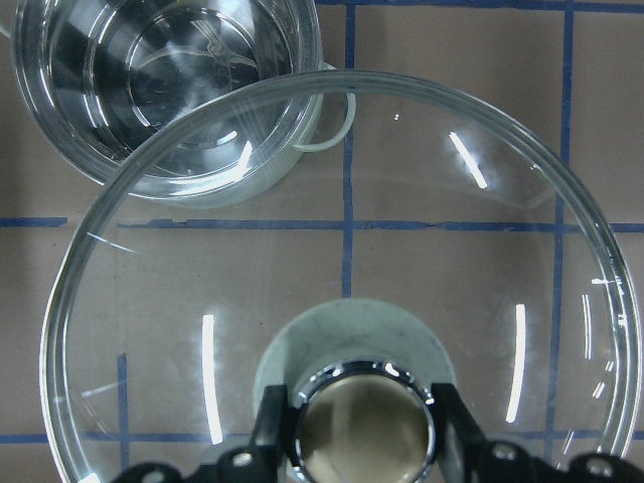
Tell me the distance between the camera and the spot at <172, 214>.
Around 499 millimetres.
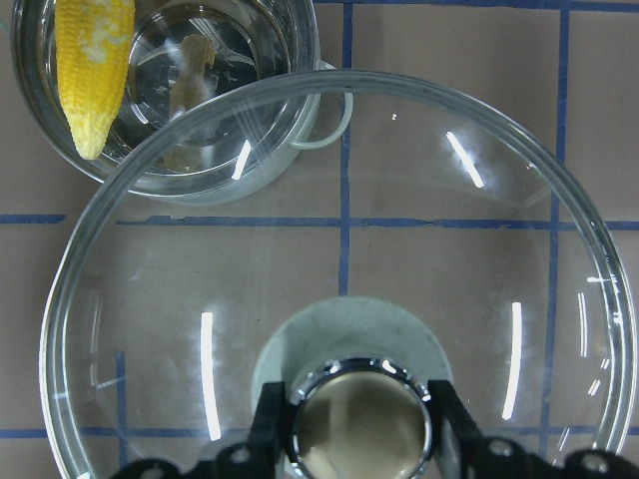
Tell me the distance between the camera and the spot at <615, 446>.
Around 197 millimetres.
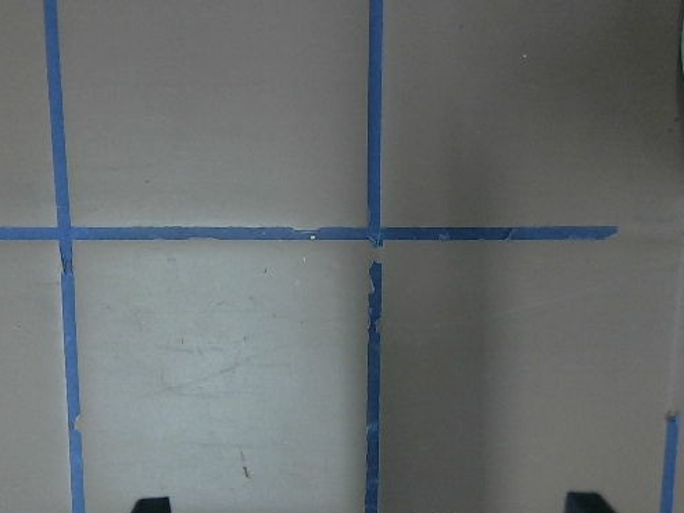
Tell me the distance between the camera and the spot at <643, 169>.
Around 492 millimetres.
